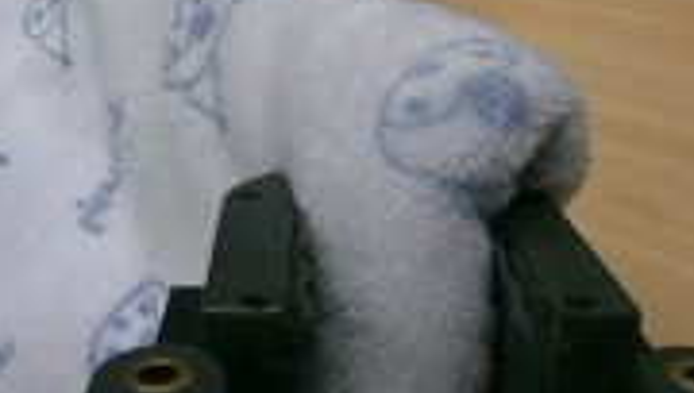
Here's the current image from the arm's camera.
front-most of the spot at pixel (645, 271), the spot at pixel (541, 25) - The spot at pixel (645, 271).
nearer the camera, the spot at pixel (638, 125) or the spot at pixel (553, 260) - The spot at pixel (553, 260).
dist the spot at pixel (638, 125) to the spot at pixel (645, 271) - 0.087 m.
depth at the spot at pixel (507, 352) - 0.085 m.
